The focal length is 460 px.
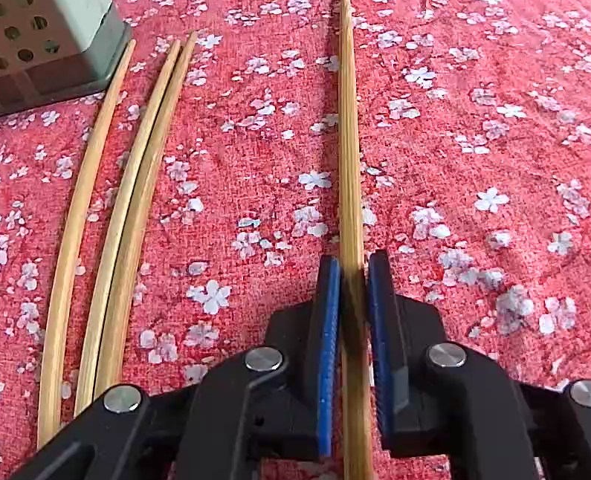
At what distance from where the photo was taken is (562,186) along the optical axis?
0.132 metres

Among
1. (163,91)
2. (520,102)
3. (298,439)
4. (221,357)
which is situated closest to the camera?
(298,439)

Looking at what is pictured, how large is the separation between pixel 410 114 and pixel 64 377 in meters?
0.152

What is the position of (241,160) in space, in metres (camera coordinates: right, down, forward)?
(-0.020, -0.028, 0.163)

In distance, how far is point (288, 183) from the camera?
15.4 centimetres

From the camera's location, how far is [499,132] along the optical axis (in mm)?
148

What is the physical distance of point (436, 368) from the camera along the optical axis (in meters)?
0.074

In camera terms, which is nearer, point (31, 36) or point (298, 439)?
point (298, 439)

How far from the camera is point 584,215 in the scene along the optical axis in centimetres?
12.5

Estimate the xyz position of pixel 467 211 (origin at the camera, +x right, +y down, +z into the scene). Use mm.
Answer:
(53, -8, 135)

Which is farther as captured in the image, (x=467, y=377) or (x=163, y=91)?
(x=163, y=91)

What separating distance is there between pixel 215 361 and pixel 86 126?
12.8 centimetres

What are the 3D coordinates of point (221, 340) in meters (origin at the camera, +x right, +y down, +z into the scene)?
(-0.022, 0.029, 0.130)

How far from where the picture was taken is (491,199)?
13.5 cm

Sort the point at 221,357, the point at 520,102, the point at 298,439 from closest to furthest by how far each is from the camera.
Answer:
the point at 298,439
the point at 221,357
the point at 520,102

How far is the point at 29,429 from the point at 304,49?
18.7cm

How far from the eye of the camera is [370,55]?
0.592 feet

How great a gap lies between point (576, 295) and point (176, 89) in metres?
0.168

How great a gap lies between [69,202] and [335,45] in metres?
0.132

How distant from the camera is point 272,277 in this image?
5.40 inches

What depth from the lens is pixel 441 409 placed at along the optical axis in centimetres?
7.1

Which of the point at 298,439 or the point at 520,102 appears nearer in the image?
the point at 298,439

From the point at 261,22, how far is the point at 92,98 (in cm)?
9.2
